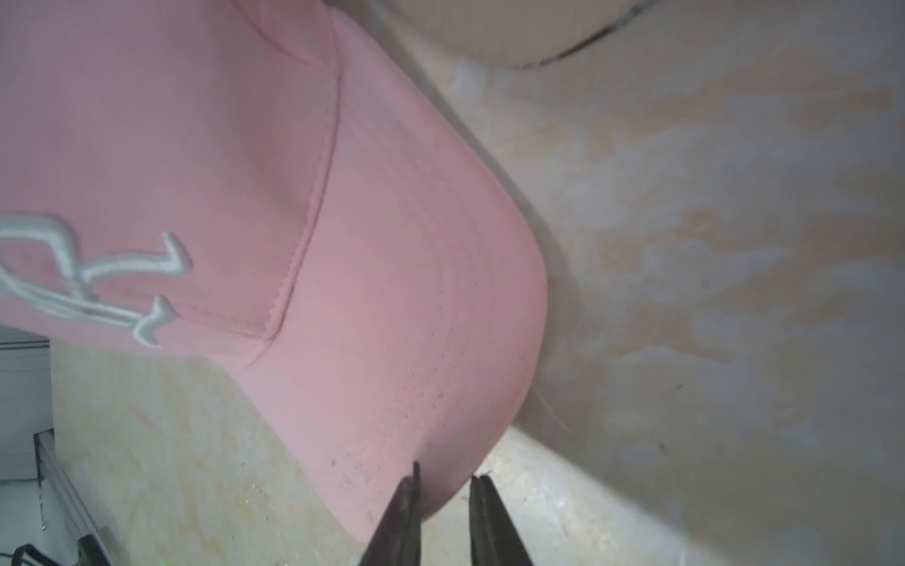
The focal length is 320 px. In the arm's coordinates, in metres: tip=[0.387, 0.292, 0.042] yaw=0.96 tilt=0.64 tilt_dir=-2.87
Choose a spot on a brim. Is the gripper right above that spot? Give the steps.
Brim: pixel (410, 278)
Going straight down, the gripper lands at: (481, 445)
Gap right in the image ≈ -0.022 m
Gap up in the image ≈ 0.056 m
Image right, in the arm's axes = (cos(yaw), sin(yaw)) = (cos(0.96), sin(0.96)) = (0.574, 0.819)
Image up, in the arm's axes = (-sin(yaw), cos(yaw)) = (-0.819, 0.574)
Move = gap right · image right + gap up · image up = -0.022 · (0.574, 0.819) + 0.056 · (-0.819, 0.574) = (-0.058, 0.014) m
Target = tip + move = (0.387, 0.292) + (-0.058, 0.014) = (0.329, 0.306) m
Distance to move = √((-0.058)² + 0.014²) = 0.060 m
Lined up (within 0.02 m)? 0.060 ≥ 0.02, so no
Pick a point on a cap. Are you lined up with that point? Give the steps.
Cap: pixel (250, 209)
Going straight down, the gripper lands at: (481, 445)
Gap right in the image ≈ -0.068 m
Gap up in the image ≈ 0.078 m
Image right, in the arm's axes = (cos(yaw), sin(yaw)) = (cos(0.96), sin(0.96)) = (0.574, 0.819)
Image up, in the arm's axes = (-sin(yaw), cos(yaw)) = (-0.819, 0.574)
Move = gap right · image right + gap up · image up = -0.068 · (0.574, 0.819) + 0.078 · (-0.819, 0.574) = (-0.103, -0.011) m
Target = tip + move = (0.387, 0.292) + (-0.103, -0.011) = (0.284, 0.281) m
Distance to move = √((-0.103)² + (-0.011)²) = 0.104 m
Lined up (within 0.02 m)? 0.104 ≥ 0.02, so no
